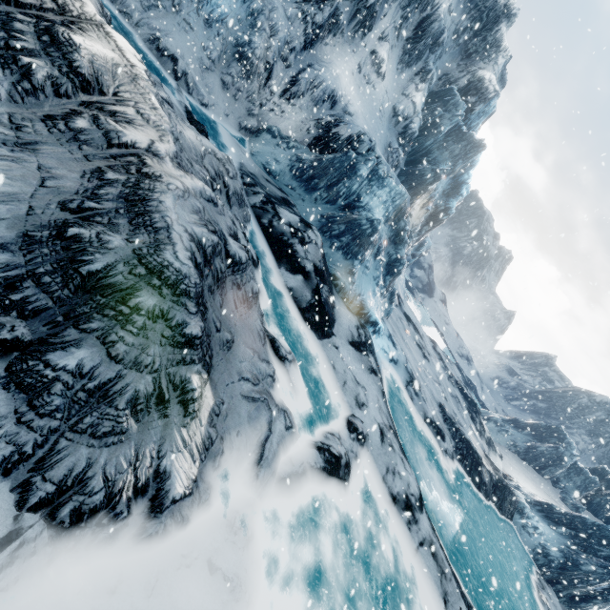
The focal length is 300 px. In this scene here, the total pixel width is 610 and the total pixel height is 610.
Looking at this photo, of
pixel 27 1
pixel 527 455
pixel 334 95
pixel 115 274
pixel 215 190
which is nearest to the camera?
pixel 115 274

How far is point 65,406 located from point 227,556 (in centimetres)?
307

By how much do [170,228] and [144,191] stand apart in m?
0.72

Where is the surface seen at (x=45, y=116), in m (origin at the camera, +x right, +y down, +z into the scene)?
(-3.82, -2.77, 4.48)

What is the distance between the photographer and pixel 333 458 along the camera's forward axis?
23.8 feet

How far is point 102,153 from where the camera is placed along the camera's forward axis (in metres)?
4.74

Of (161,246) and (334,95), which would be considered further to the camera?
(334,95)

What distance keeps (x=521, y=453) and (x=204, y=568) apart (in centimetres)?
4236

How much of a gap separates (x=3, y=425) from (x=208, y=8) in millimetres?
16624

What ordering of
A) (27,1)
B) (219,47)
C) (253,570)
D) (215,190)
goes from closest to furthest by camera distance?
1. (253,570)
2. (27,1)
3. (215,190)
4. (219,47)

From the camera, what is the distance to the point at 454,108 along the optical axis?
2962cm

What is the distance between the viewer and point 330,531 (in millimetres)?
6562

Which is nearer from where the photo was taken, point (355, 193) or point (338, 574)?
point (338, 574)

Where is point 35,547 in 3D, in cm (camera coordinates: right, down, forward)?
(-256, 230, 290)

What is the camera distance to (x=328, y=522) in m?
6.64

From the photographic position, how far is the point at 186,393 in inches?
171

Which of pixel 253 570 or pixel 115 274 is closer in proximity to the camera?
pixel 115 274

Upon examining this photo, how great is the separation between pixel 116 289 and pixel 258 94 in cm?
1585

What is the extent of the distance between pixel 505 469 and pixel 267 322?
34.5 meters

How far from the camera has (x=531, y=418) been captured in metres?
68.5

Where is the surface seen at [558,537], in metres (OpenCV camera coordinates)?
(19.67, 18.04, 23.70)

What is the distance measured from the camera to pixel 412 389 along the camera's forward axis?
17.1m

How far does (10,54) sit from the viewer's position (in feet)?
14.2
